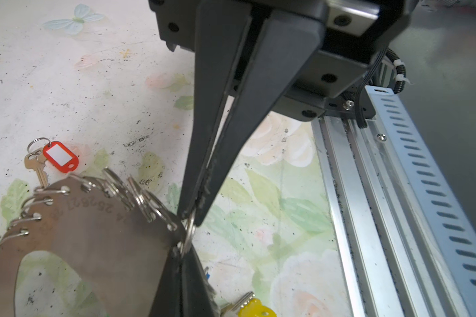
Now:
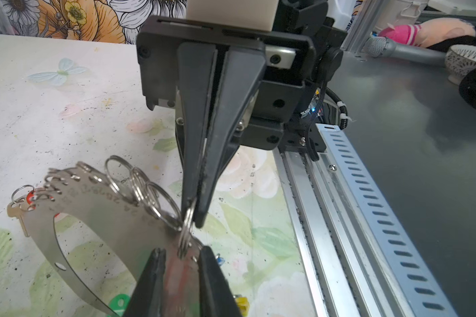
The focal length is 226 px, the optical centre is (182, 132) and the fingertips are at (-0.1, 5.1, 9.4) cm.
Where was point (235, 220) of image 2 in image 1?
[262, 188]
